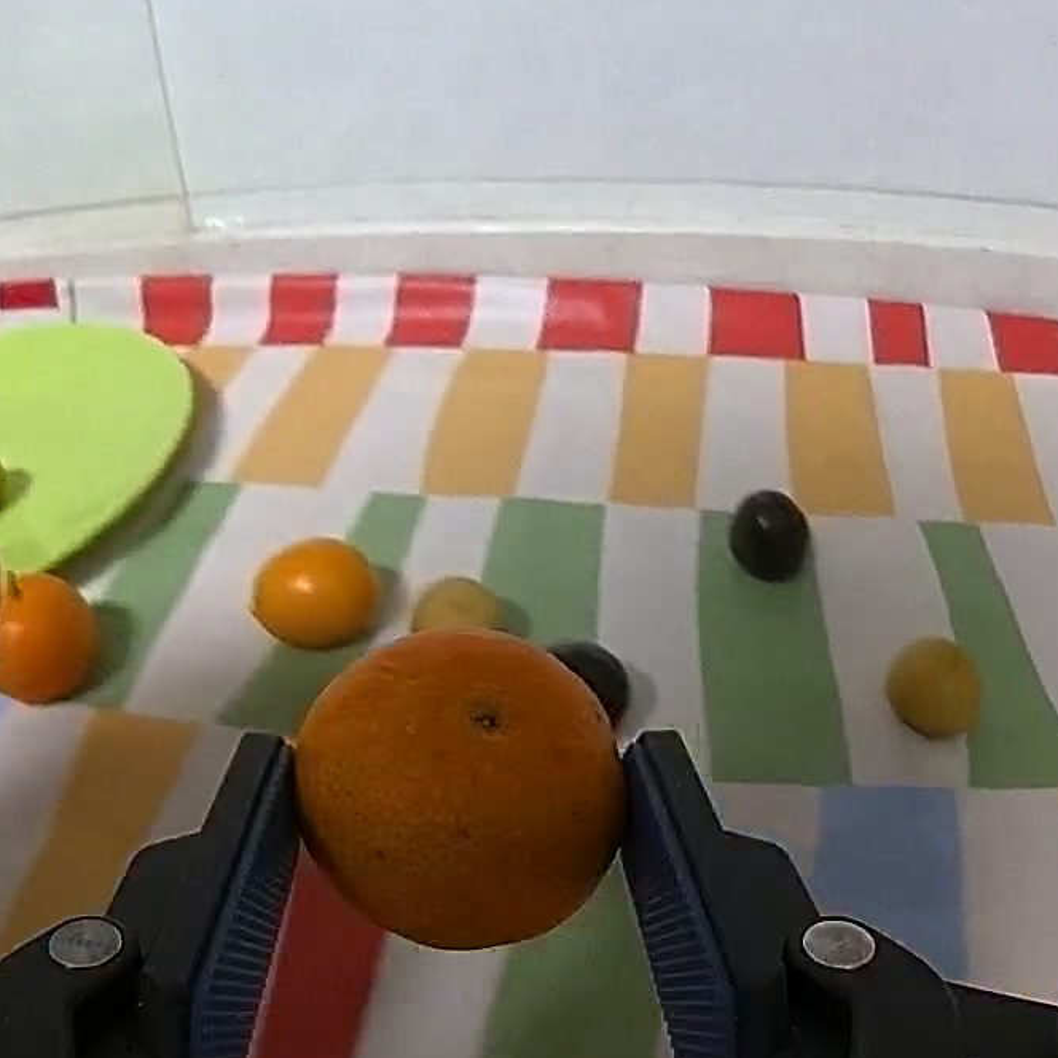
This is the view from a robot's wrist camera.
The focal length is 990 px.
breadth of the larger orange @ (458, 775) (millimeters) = 37
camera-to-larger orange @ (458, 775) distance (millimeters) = 102
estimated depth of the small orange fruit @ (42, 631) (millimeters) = 269
